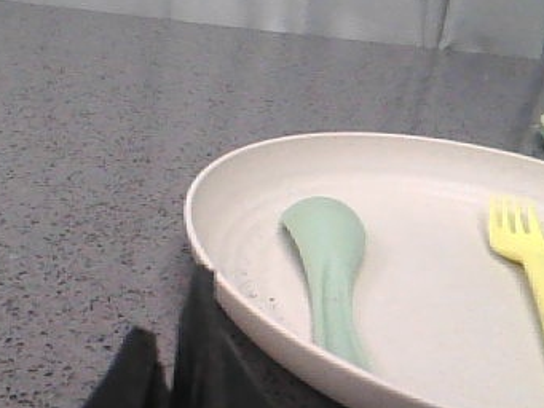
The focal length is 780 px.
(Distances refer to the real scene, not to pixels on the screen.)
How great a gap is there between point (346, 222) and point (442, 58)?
447 mm

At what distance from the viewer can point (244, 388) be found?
99mm

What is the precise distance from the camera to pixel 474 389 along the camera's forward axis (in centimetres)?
26.7

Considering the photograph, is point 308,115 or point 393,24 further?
point 393,24

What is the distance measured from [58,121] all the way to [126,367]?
362mm

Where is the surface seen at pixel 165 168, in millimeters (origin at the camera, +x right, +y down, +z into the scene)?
(-56, -19, 407)

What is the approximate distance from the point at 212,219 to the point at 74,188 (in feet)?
0.280

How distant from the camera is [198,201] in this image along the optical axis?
12.11 inches

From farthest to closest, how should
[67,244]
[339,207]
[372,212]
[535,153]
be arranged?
[535,153] → [372,212] → [339,207] → [67,244]

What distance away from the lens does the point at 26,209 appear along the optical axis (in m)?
0.338

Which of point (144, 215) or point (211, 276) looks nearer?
point (211, 276)

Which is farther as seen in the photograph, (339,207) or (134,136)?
(134,136)

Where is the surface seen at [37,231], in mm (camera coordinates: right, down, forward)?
(-98, 12, 320)

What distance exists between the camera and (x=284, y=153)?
37.4 cm

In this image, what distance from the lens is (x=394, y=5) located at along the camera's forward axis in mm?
759

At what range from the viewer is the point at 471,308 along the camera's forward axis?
31.6 cm

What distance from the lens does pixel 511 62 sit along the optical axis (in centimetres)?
75.6

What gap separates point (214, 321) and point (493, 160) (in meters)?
0.315

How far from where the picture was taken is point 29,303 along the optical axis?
27.1cm

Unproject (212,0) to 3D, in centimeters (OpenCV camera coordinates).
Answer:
(-5.6, -19.4, 74.7)

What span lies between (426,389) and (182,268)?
10.5cm

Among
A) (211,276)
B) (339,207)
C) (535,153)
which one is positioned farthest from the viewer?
(535,153)

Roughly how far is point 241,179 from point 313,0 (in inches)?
17.51
